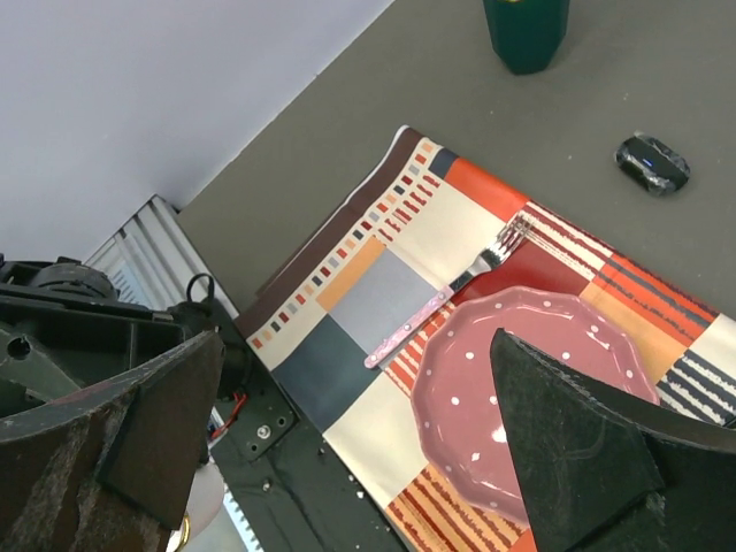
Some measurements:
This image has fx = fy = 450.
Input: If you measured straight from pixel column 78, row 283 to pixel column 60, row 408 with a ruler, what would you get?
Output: Just about 0.201 m.
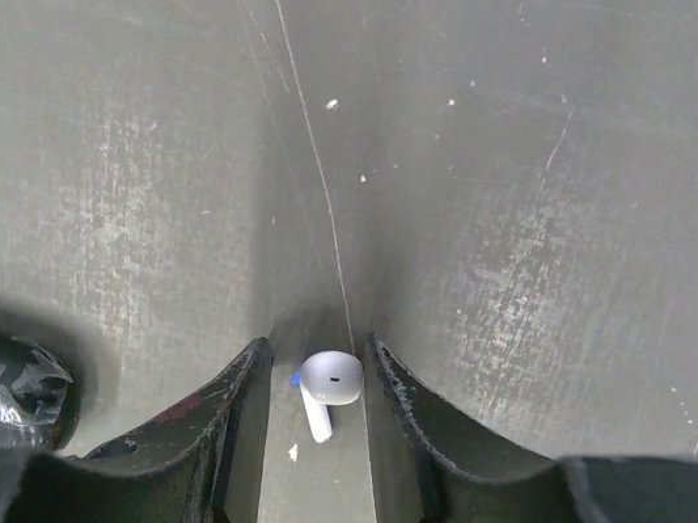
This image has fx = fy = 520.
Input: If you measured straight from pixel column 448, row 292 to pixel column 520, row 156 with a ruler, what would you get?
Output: Just about 0.041 m.
